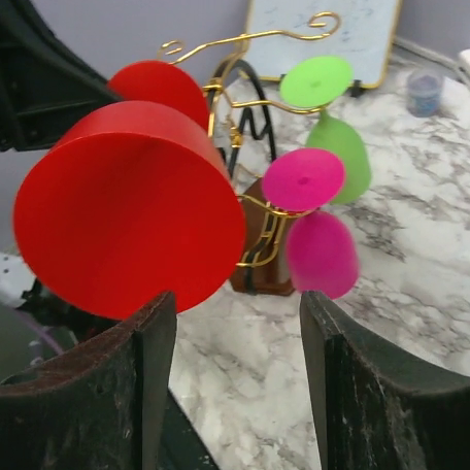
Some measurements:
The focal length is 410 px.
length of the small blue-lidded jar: 7.9 cm
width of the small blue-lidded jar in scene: 5.3 cm
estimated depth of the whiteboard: 72.6 cm
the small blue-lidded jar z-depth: 66.8 cm
